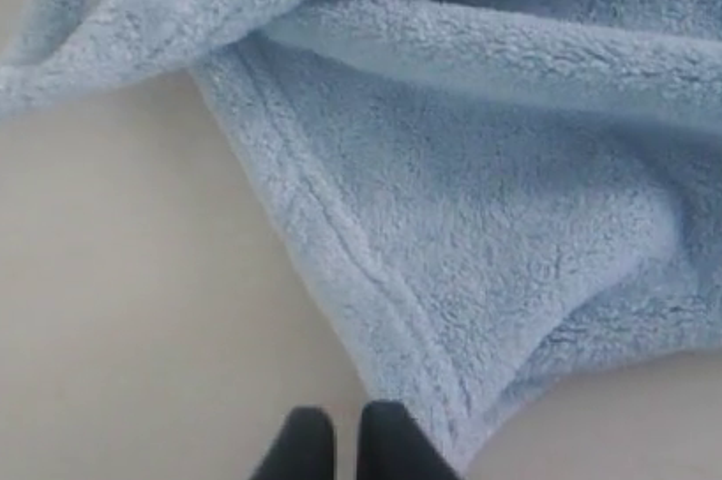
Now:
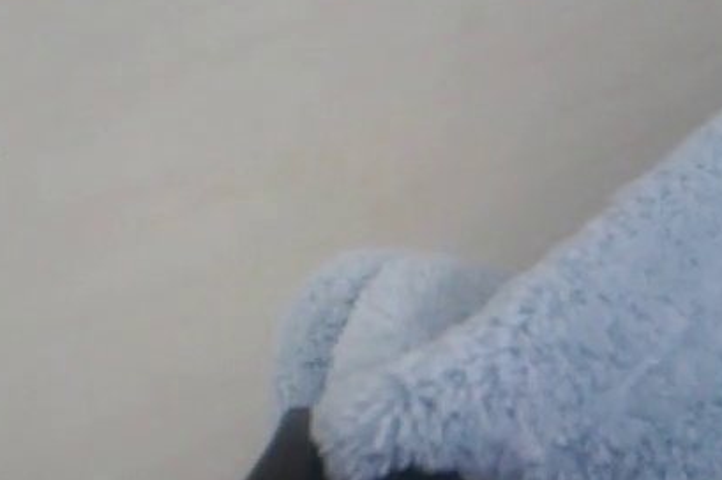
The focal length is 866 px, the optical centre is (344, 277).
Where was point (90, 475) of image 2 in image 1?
out of view
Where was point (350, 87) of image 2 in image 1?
out of view
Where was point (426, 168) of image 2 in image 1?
out of view
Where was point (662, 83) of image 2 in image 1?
out of view
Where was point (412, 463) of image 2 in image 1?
on the gripper
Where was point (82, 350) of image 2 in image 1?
out of view
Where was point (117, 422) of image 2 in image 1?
out of view
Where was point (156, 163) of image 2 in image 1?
out of view
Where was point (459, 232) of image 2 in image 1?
out of view
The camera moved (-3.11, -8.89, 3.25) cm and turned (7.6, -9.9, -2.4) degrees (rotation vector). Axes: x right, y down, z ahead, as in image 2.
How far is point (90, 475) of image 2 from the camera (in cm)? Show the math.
Match in image 1: out of view, so can't triangulate
Depth ≈ 30.1 cm
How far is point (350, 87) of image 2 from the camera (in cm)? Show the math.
Match in image 1: out of view, so can't triangulate
Depth ≈ 28.4 cm
